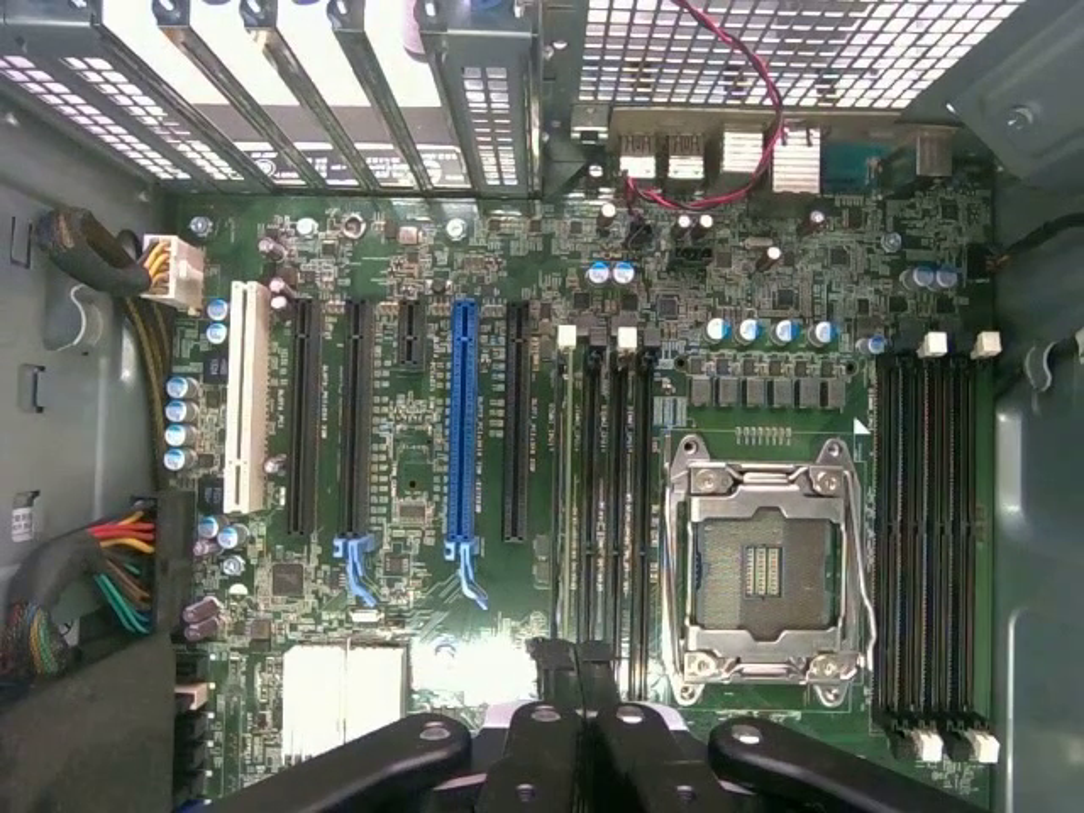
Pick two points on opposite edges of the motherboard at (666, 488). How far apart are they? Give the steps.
Physical span: about 30.9 cm
Opposite edges: (192, 488), (991, 488)
Span in pixels = 991 - 192 = 799 px
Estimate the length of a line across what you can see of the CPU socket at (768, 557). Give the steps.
Physical span: about 8.3 cm
Opposite edges: (767, 681), (769, 462)
Span in pixels = sqrt((769 - 767)^2 + (681 - 462)^2) = 219 px
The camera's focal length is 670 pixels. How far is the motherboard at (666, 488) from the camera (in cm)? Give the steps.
Distance = focal length * physical span / span in pixels = 670 * 30.9 / 799 = 25.9 cm
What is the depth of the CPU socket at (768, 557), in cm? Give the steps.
Distance = focal length * physical span / span in pixels = 670 * 8.3 / 219 = 25.4 cm
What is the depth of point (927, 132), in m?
0.23
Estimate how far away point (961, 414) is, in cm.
25.6
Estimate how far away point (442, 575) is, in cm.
25.6
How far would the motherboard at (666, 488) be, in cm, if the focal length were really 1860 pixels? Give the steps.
Distance = focal length * physical span / span in pixels = 1860 * 30.9 / 799 = 71.9 cm
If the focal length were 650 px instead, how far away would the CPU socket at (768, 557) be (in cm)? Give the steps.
Distance = focal length * physical span / span in pixels = 650 * 8.3 / 219 = 24.6 cm
